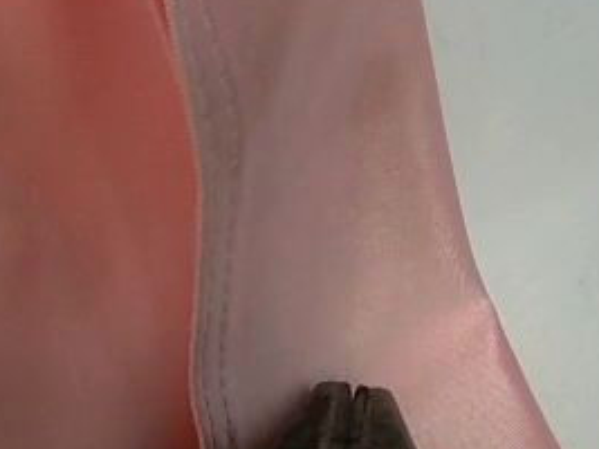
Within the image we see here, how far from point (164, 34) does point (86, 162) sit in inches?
0.93

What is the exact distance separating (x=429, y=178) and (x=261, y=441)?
61mm

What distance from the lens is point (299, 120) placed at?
0.152m

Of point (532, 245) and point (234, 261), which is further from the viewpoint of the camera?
point (532, 245)

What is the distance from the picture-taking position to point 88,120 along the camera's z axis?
5.22 inches

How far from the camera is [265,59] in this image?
148mm

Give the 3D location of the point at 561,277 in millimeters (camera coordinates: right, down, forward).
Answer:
(59, 12, 192)

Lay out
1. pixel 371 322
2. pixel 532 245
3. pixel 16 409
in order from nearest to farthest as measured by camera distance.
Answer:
1. pixel 16 409
2. pixel 371 322
3. pixel 532 245

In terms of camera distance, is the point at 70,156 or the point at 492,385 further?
the point at 492,385

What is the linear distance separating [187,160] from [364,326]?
45mm

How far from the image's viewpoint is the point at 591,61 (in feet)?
0.655

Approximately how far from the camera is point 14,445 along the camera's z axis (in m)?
0.124

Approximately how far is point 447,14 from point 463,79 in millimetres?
13

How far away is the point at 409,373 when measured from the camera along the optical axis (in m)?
0.165

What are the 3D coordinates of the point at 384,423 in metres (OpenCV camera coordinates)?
(0.012, 0.028, 0.119)

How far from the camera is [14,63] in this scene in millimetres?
126

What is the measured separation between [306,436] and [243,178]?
0.047m

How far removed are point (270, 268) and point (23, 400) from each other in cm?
4.4

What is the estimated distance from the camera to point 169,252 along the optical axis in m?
0.140

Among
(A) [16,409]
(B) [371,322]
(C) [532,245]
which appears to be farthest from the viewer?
(C) [532,245]

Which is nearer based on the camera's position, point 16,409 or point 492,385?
point 16,409

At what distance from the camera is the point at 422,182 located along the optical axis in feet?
0.554

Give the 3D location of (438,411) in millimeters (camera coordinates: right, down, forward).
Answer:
(27, 37, 168)
